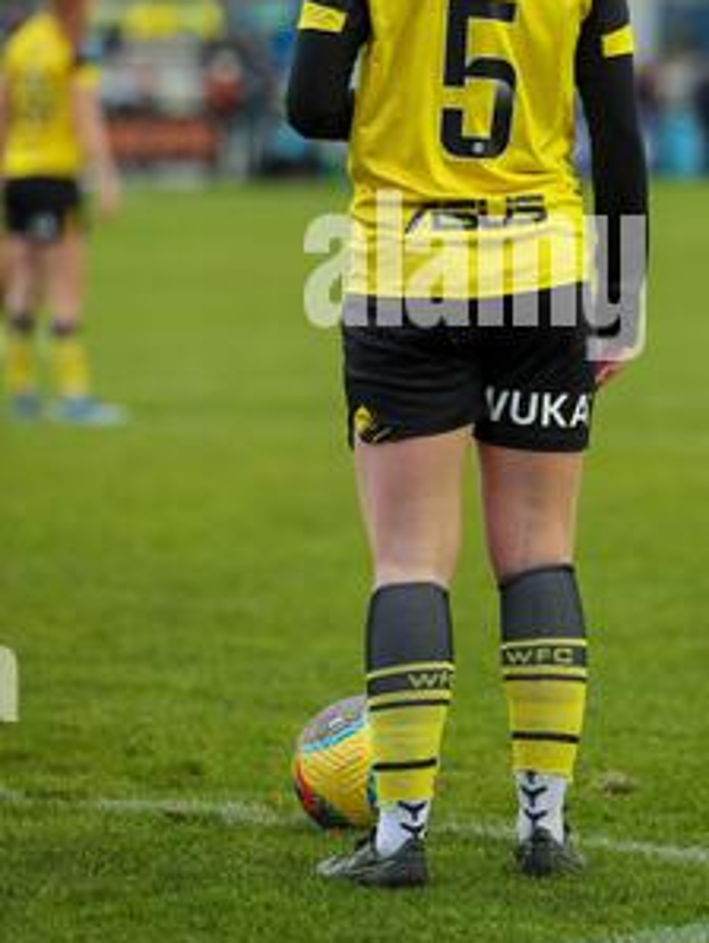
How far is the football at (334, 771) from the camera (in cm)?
1289.8
